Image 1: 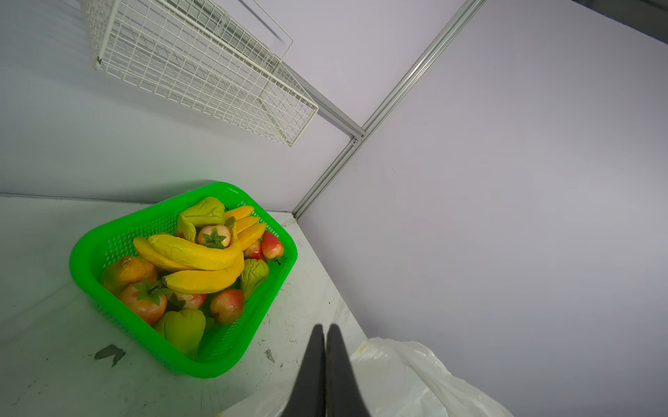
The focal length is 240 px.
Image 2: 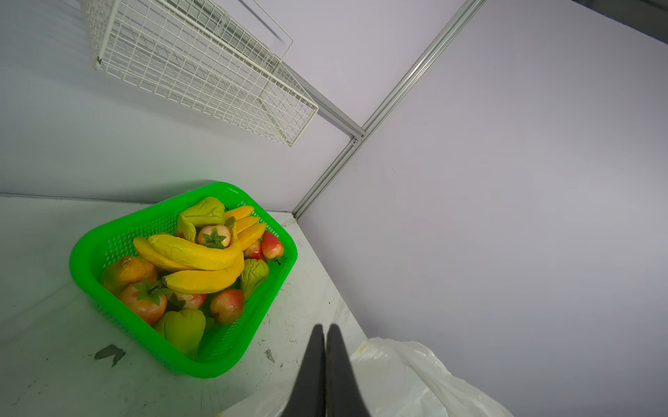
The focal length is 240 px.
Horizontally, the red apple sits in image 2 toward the left.
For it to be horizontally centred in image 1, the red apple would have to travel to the right.
